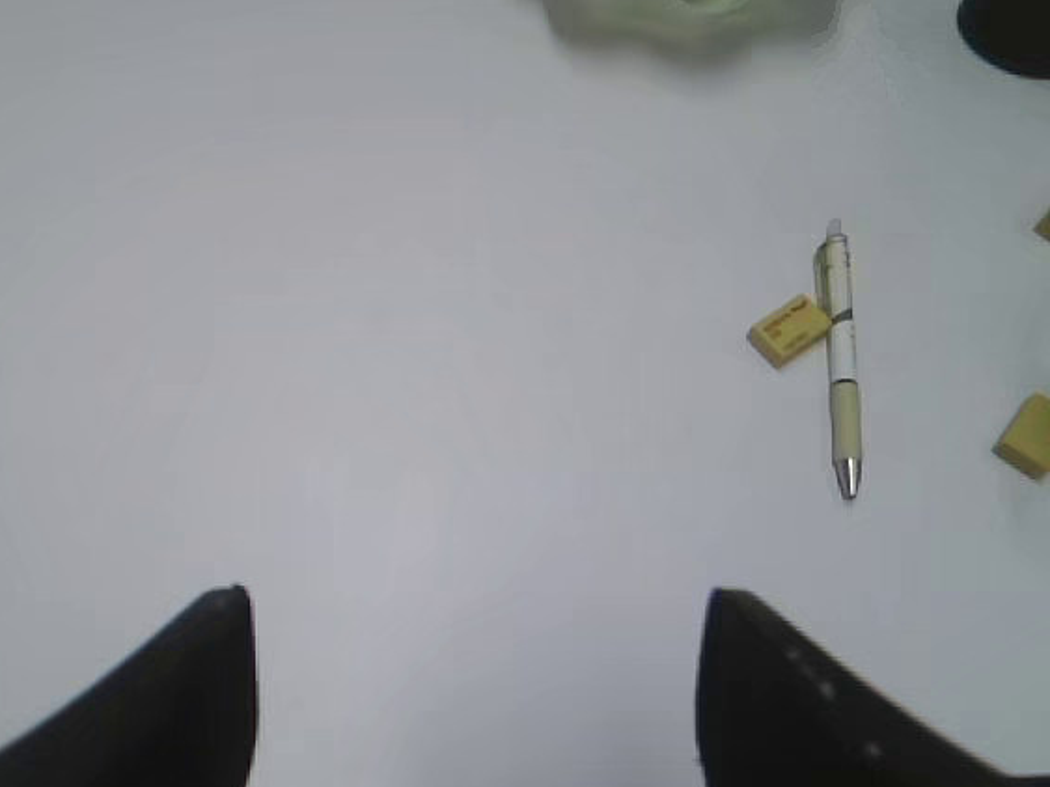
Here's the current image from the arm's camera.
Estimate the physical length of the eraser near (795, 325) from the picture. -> About 3.4 centimetres.
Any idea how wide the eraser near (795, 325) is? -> About 2.1 centimetres.
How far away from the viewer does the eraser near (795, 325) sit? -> About 42.1 centimetres.
